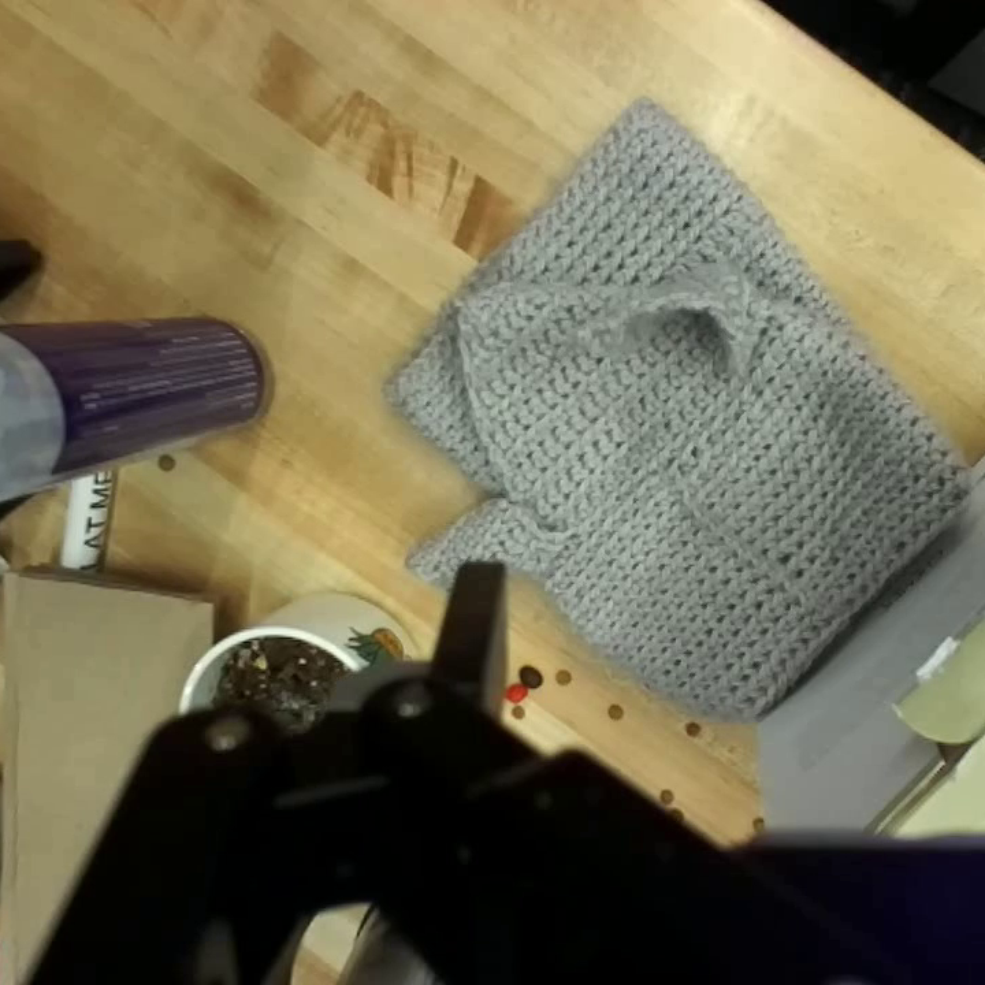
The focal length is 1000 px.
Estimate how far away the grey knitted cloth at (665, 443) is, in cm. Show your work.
True size: about 14.7 cm
Endpoints: (537, 578), (818, 285)
Apparent size = sqrt((818 - 537)^2 + (578 - 285)^2) = 406 px
Depth = focal length * true size / apparent size = 1000 * 14.7 / 406 = 36.2 cm
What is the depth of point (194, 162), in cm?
39.1
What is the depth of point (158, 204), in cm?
39.7
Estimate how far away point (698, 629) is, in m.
0.365
